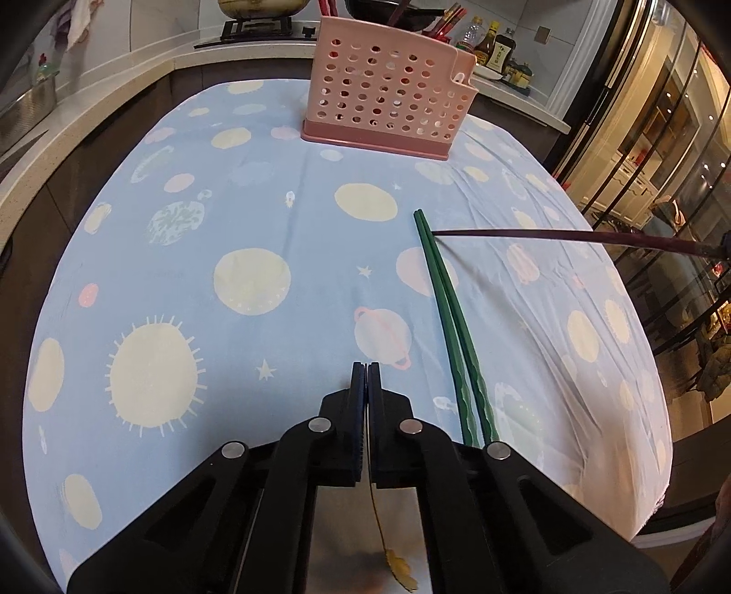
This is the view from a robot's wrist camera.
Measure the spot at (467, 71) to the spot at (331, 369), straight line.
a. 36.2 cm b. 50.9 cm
a.
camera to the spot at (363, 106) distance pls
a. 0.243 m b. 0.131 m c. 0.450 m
a.
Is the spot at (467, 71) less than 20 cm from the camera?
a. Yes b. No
b.
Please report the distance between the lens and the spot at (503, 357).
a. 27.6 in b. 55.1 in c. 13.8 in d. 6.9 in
d.
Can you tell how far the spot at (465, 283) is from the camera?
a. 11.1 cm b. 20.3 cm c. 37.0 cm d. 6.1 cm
b.
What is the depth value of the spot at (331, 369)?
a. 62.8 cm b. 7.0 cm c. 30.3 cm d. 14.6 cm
d.
